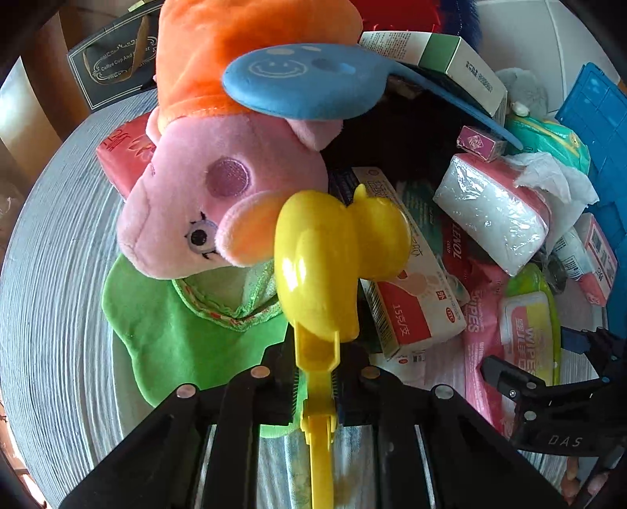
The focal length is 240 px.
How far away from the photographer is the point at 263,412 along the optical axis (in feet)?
0.220

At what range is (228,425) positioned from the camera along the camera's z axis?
0.169ft

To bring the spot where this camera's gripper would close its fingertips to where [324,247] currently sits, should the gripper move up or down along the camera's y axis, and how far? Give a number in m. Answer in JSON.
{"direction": "up", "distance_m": 0.039}

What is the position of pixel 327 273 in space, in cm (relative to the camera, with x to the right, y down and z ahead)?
(0.4, 0.4, 6.9)

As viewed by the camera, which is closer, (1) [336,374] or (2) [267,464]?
(1) [336,374]

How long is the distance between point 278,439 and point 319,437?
73 millimetres

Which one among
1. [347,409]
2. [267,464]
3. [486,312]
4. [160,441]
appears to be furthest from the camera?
[486,312]

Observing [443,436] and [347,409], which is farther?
[347,409]

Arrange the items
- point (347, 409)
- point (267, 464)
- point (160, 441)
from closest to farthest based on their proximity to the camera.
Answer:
1. point (160, 441)
2. point (347, 409)
3. point (267, 464)

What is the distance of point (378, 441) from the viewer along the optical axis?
0.165ft

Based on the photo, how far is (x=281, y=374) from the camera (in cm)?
8.0

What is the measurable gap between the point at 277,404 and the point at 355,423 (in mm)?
28

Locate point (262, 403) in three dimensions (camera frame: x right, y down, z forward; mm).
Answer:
(-17, 47, 69)

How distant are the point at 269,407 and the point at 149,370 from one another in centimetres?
11.1

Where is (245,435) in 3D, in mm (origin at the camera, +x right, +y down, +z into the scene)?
(-17, 45, 49)

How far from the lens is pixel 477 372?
0.478 ft

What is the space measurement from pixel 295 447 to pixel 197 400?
104 millimetres

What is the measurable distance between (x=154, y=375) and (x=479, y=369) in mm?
243

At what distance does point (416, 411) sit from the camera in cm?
6.3

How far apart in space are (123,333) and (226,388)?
4.56 inches

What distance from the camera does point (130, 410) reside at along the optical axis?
0.360ft

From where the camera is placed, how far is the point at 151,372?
0.122 meters

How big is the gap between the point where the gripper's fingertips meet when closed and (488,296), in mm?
163

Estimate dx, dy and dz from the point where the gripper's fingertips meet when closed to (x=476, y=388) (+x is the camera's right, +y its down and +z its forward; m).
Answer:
(0.134, 0.069, 0.011)

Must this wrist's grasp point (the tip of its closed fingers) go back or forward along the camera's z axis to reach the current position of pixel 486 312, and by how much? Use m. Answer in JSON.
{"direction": "forward", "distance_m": 0.034}

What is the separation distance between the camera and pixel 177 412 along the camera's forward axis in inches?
2.12

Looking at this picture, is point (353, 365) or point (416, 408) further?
point (353, 365)
